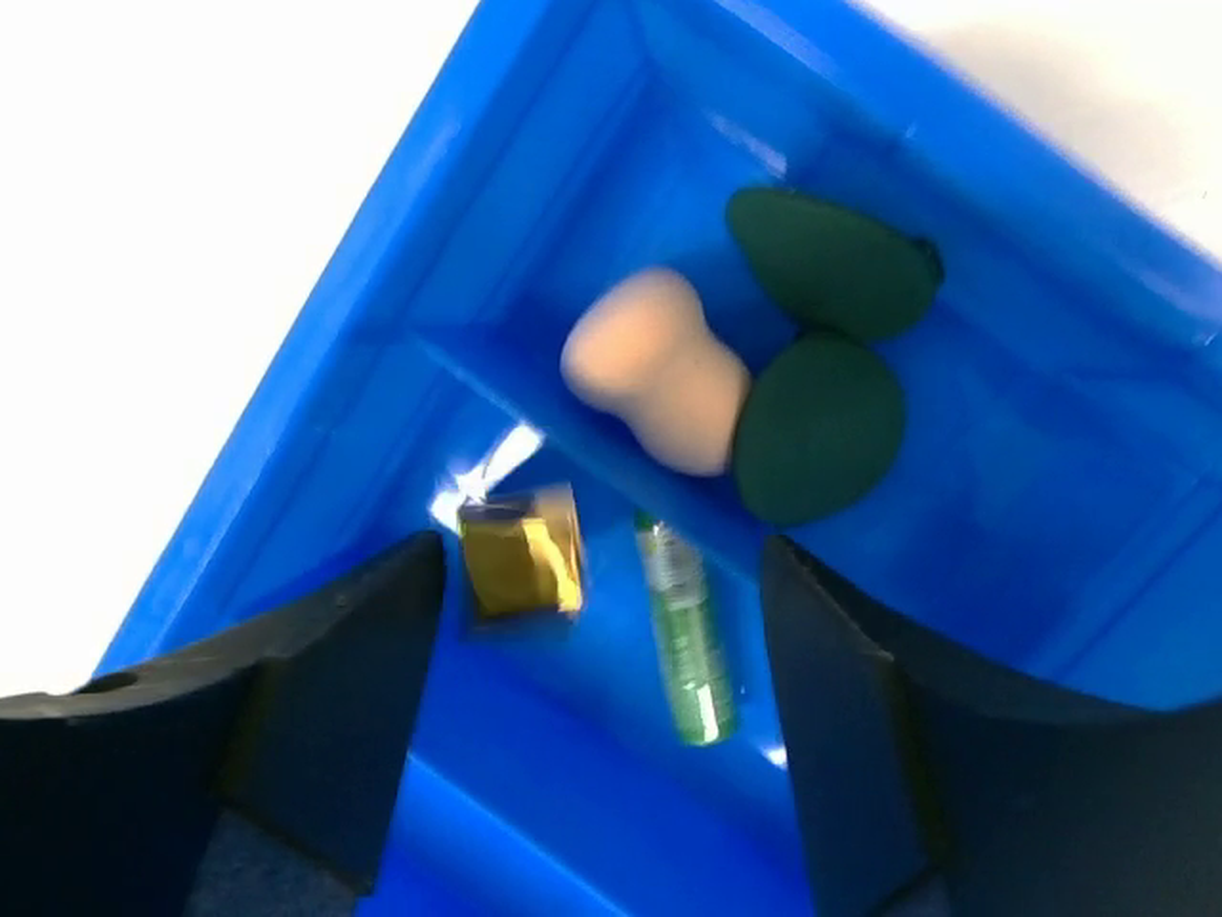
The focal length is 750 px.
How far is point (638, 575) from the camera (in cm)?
21.8
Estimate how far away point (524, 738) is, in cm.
20.2
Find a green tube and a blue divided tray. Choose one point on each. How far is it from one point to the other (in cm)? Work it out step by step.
Green tube: at (684, 625), depth ≈ 19.9 cm
Blue divided tray: at (1041, 524), depth ≈ 20.0 cm
Difference in the image plane ≈ 10.0 cm
Depth difference = 20.0 - 19.9 = 0.1 cm
Distance = √(difference in the image plane² + depth difference²) = √(10.0² + 0.1²) = 10.0 cm
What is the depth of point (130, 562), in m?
0.246
